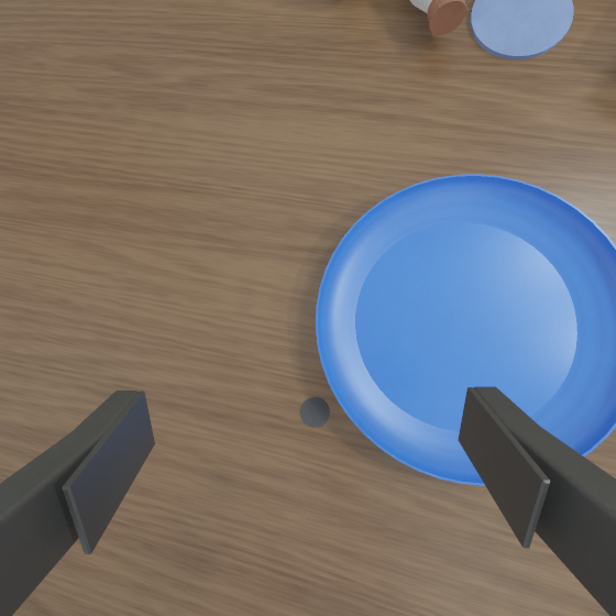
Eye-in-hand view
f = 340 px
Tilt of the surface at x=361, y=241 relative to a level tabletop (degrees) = 31
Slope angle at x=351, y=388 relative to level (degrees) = 28
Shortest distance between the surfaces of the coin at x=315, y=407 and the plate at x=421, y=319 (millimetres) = 22
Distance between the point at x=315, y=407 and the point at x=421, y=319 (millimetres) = 119
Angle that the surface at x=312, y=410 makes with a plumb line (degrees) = 90
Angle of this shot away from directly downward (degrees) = 11
